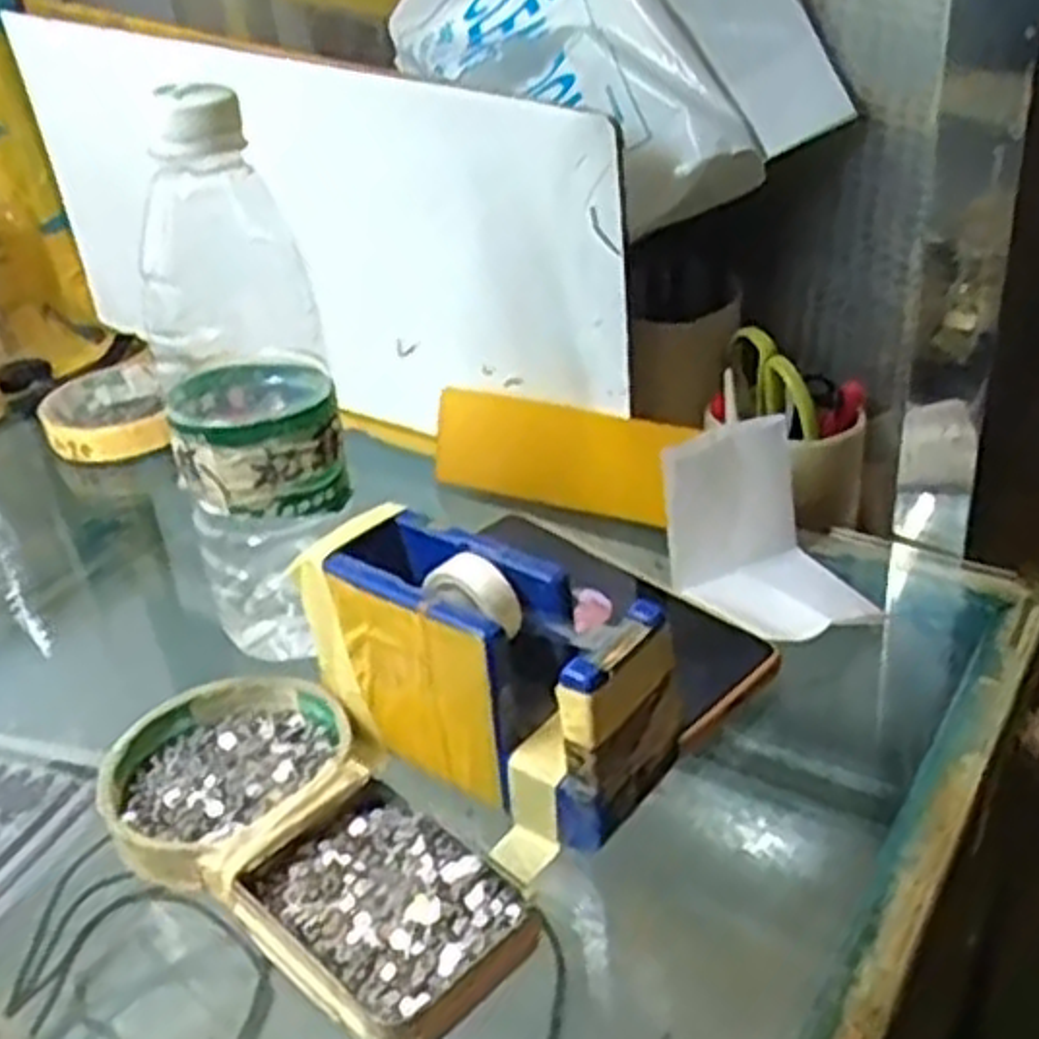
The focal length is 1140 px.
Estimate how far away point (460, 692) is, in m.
0.37
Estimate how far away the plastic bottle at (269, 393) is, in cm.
44.3
